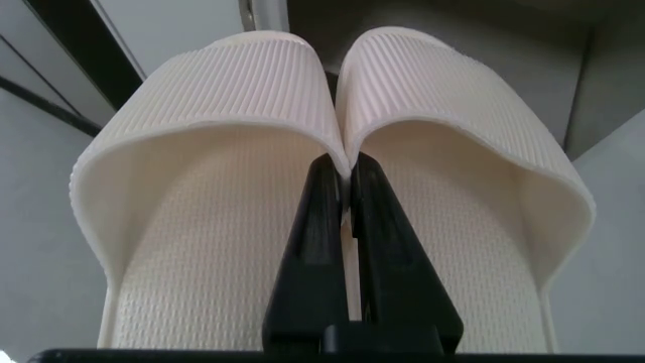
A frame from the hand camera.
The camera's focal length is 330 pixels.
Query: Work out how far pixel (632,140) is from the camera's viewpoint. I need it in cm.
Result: Around 50.6 cm
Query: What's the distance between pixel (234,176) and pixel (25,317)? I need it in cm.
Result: Around 110.3 cm
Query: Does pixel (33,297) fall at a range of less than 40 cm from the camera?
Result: No
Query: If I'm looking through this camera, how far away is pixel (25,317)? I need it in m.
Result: Around 0.904 m
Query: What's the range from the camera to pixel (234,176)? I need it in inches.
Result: Around 8.1 in
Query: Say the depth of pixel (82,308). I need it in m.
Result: Around 0.906 m
